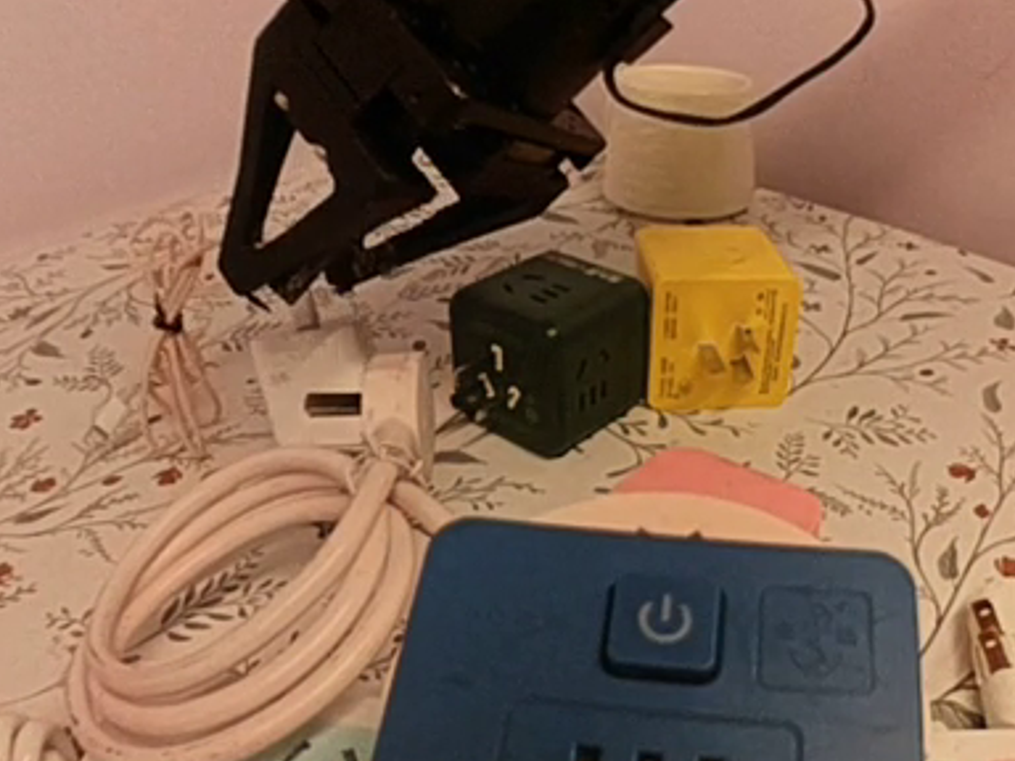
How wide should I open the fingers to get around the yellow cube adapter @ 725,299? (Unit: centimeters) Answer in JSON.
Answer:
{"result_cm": 5.8}
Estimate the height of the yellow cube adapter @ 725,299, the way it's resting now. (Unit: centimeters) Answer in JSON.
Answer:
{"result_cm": 6.0}
